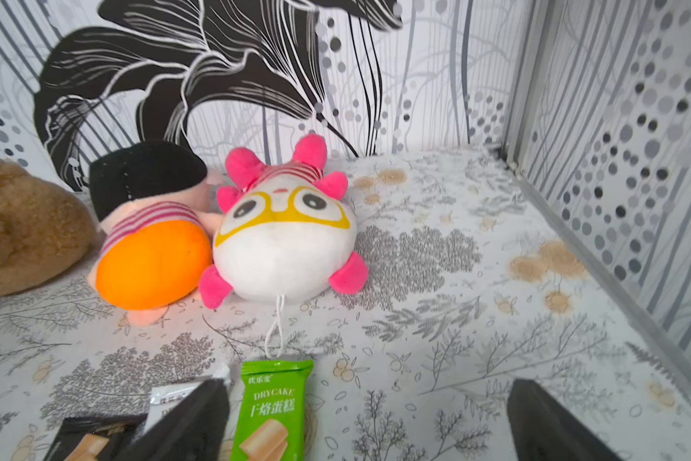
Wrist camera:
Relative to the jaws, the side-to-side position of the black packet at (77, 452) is 18 cm left.
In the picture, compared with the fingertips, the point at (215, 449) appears lower.
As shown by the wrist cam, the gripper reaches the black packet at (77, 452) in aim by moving down.
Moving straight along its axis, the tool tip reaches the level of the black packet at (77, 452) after 5 cm.
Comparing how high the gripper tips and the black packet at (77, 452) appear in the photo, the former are higher.
